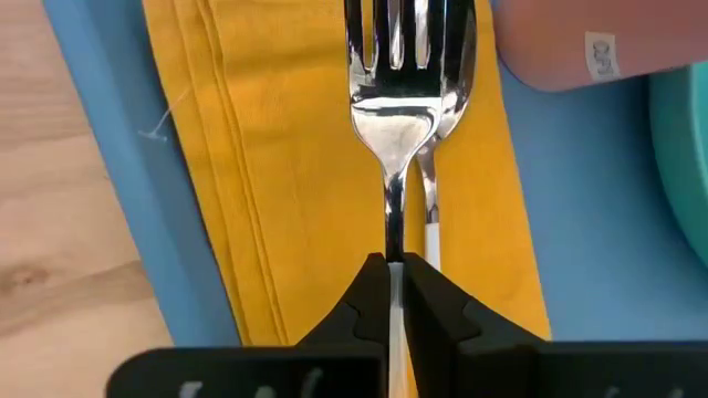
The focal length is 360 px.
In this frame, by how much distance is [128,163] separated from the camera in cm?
11.6

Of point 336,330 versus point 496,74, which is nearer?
point 336,330

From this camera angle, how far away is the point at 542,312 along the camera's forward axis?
0.153 m

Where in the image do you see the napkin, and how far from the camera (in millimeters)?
(266, 166), 125 millimeters

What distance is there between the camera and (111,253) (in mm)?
126

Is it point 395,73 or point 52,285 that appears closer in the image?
point 395,73

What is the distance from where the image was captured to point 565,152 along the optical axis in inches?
6.55

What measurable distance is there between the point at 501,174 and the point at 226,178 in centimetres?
10.7

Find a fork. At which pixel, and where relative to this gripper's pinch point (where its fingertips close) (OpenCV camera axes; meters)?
(406, 55), offset (0.003, -0.058, -0.015)

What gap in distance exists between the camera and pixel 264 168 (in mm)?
125

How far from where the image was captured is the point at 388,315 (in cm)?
6.9

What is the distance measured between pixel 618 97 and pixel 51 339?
257mm

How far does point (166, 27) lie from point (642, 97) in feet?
0.692

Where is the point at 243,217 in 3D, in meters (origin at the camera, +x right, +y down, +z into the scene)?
(-0.039, 0.005, 0.125)

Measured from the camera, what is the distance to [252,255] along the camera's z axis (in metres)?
0.127

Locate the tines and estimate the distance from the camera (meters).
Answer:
(407, 33), 0.093 meters

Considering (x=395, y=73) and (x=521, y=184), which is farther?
(x=521, y=184)

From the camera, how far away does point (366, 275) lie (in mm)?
89

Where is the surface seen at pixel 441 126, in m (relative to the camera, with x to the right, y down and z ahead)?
(0.023, -0.021, 0.099)

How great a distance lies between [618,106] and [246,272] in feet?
0.610
